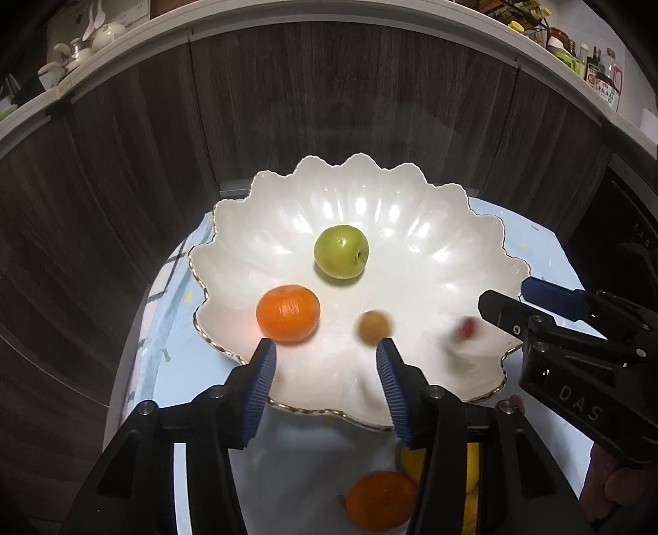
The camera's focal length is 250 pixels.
Seen from the camera, the mandarin at pixel (288, 311) lies at a depth of 17.1 centimeters.
The span of the mandarin at pixel (288, 311) from edge to edge is 4.6 centimeters.
